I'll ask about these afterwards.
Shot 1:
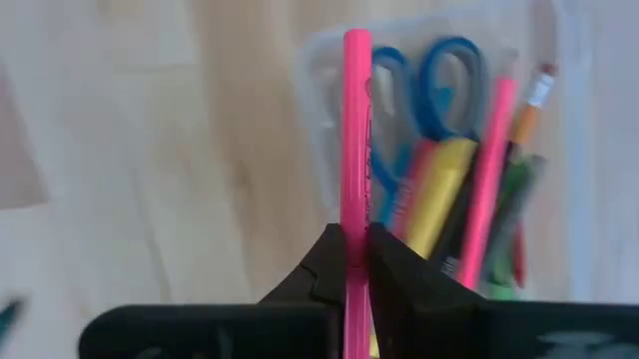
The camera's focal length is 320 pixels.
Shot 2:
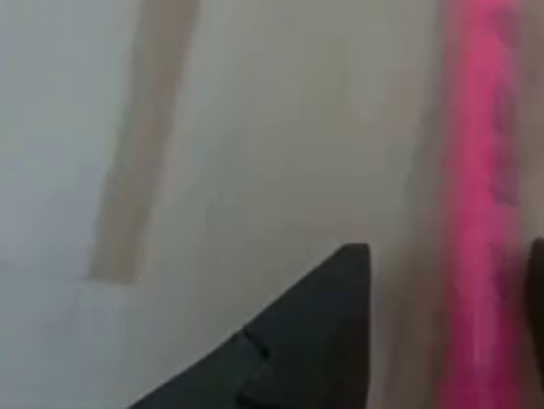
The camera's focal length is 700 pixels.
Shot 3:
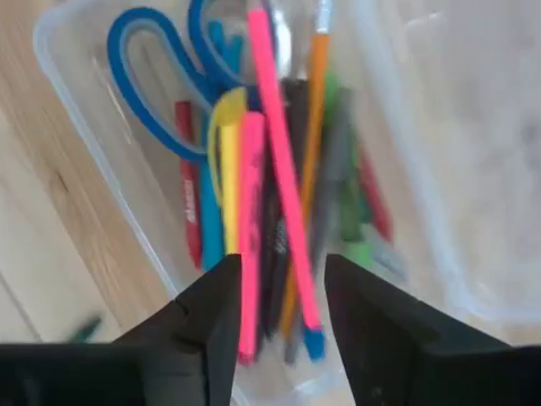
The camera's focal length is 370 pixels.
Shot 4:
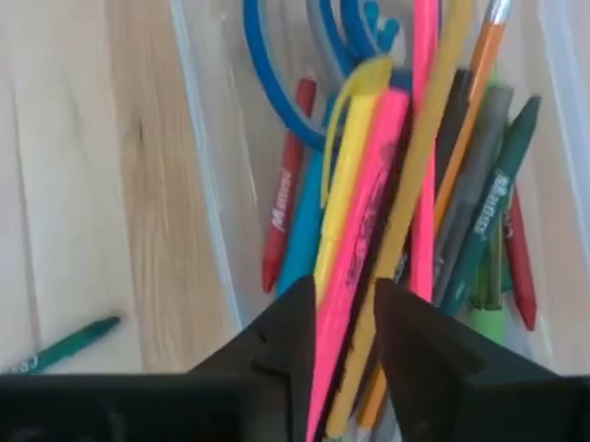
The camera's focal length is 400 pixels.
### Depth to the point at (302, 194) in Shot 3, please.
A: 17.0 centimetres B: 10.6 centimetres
A

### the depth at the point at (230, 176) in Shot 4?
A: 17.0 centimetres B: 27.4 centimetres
A

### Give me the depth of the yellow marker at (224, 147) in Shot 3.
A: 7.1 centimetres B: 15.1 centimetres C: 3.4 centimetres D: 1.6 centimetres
B

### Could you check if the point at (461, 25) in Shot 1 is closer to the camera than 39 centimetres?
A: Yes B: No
A

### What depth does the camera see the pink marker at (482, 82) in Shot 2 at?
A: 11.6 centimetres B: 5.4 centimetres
A

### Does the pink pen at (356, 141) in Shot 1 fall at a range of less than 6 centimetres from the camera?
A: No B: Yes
A

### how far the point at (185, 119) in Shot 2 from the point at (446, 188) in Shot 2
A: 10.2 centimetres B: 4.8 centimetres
B

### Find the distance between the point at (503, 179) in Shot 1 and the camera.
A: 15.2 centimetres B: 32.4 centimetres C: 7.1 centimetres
A

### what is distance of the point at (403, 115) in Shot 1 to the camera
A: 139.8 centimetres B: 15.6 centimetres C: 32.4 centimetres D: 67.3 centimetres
B

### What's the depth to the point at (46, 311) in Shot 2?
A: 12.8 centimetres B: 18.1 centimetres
A

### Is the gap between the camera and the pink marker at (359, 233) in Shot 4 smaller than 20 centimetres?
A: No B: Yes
B

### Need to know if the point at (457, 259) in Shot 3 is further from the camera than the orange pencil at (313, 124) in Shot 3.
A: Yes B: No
A

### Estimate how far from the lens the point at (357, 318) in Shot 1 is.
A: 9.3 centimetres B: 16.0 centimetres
A

